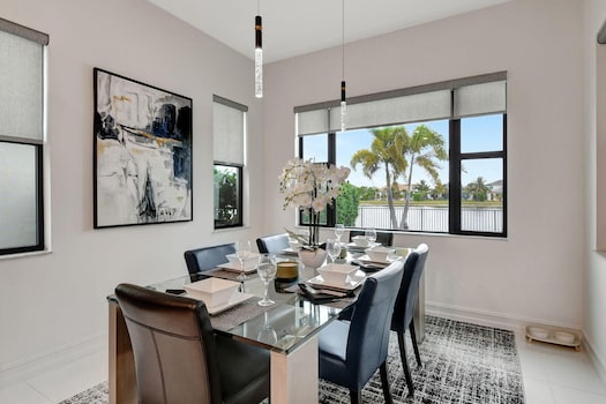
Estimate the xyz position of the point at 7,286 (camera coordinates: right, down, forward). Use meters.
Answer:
(-1.93, 0.55, 2.20)

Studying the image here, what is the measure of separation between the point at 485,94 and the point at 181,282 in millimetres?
3213

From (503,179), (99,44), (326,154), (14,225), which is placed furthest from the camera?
(326,154)

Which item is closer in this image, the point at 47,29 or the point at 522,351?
the point at 47,29

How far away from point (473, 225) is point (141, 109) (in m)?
3.38

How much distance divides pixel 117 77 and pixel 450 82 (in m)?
3.11

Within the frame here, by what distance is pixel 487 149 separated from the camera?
342 cm

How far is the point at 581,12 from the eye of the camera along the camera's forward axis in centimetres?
292

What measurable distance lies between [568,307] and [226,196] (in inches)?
141

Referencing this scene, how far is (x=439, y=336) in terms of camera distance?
10.2 ft

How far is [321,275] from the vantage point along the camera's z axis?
6.32 ft

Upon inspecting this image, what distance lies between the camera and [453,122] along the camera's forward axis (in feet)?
11.7

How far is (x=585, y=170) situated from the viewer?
2888mm

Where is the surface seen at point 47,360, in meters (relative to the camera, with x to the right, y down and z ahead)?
(-1.81, 1.12, 2.41)

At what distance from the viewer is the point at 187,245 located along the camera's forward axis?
11.7 ft

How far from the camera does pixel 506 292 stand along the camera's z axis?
10.8ft

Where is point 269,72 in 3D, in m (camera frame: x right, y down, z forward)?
(-0.46, -1.78, 4.60)

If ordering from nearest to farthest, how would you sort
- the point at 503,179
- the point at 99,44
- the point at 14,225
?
the point at 14,225, the point at 99,44, the point at 503,179

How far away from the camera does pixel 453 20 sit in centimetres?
344

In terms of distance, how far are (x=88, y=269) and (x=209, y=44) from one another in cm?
266

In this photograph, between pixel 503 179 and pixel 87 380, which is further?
pixel 503 179

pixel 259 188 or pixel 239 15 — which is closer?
pixel 239 15

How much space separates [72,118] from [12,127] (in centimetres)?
39
